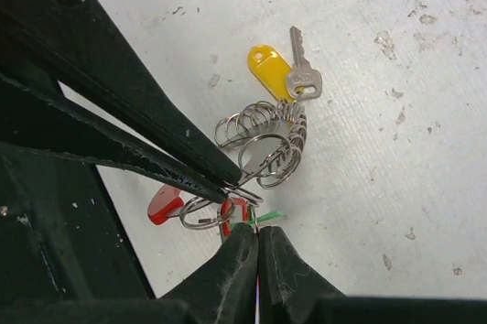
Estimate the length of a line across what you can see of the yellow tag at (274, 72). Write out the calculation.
Physical size ≈ 2.2 cm
Edges: (262, 83), (286, 62)
Apparent size = sqrt((286 - 262)^2 + (83 - 62)^2) = 32 px
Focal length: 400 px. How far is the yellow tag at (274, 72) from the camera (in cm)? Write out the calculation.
Distance from the camera = focal length * physical size / apparent size = 400 * 2.2 / 32 = 27.5 cm
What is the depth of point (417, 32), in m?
0.269
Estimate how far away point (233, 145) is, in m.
0.281
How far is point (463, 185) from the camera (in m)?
0.260
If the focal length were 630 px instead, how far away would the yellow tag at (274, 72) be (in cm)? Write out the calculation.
Distance from the camera = focal length * physical size / apparent size = 630 * 2.2 / 32 = 43.3 cm
